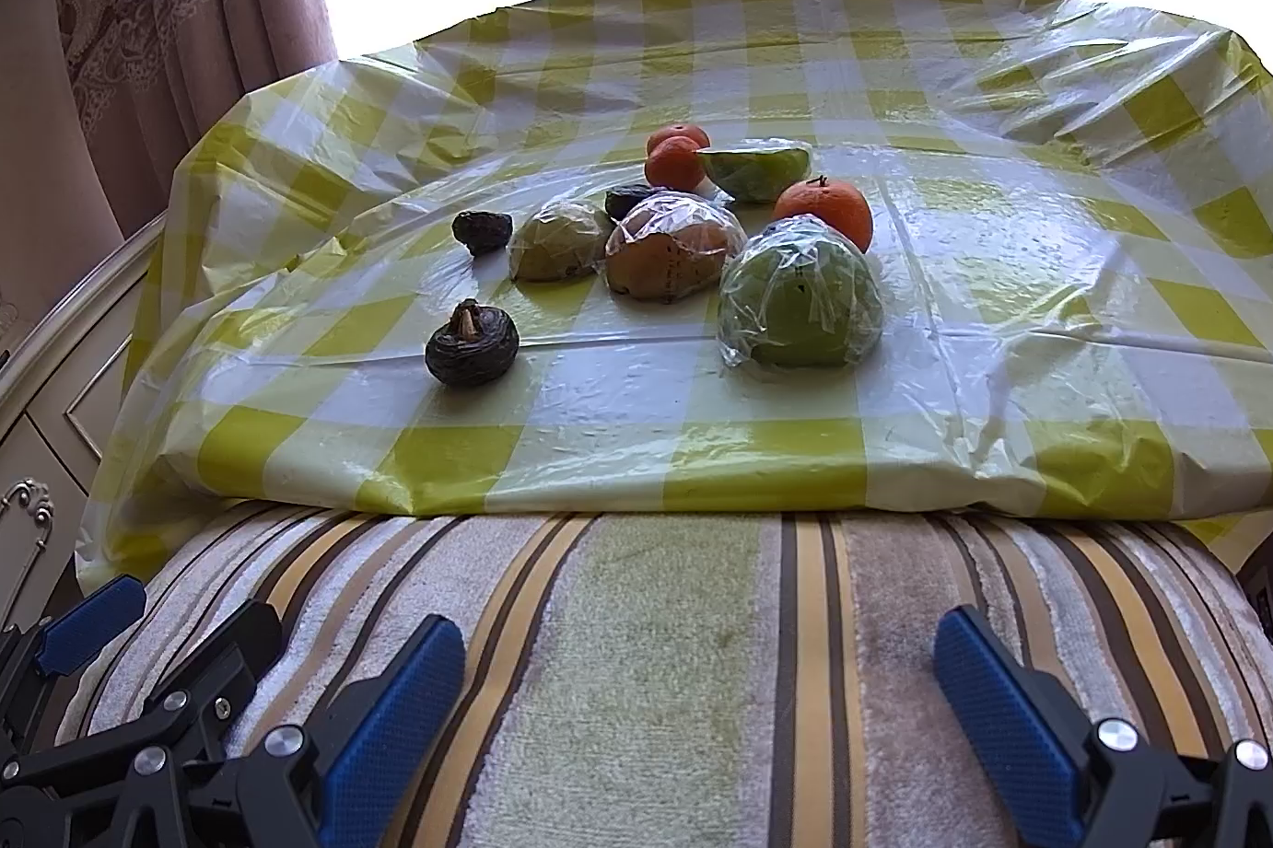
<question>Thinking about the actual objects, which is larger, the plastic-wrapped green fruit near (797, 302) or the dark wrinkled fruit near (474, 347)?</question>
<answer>the plastic-wrapped green fruit</answer>
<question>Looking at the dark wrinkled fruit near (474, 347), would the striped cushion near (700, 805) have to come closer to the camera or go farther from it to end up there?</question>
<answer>farther</answer>
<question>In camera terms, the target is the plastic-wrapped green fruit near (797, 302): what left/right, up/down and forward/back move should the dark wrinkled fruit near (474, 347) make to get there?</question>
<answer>11.9 centimetres right, 0.9 centimetres up, 2.3 centimetres back</answer>
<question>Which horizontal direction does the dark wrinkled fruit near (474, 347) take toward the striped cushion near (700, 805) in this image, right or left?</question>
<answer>right</answer>
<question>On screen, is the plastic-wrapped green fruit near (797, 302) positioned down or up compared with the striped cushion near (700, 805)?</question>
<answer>up</answer>
